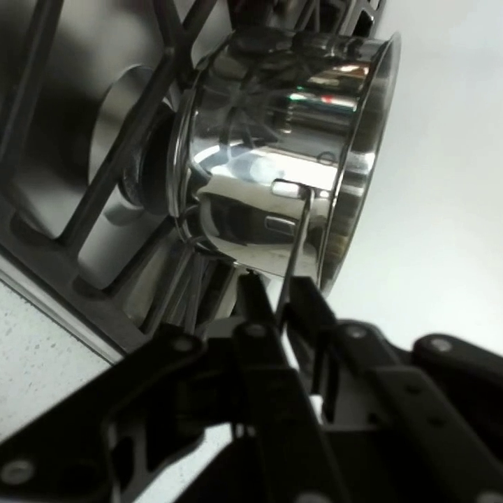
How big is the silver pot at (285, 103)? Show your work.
Physical size ≈ 15.1 cm
Edge pixels: (241, 264), (305, 33)
Size in the image = √((305 - 241)² + (264 - 33)²) = 240 px
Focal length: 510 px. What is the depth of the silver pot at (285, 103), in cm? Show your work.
Depth = focal length × physical size / size in the image = 510 × 15.1 / 240 = 32.1 cm
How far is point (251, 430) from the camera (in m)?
0.089
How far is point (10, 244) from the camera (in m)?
0.222
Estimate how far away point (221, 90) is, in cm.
30.9
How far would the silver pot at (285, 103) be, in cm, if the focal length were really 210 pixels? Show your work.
Depth = focal length × physical size / size in the image = 210 × 15.1 / 240 = 13.2 cm
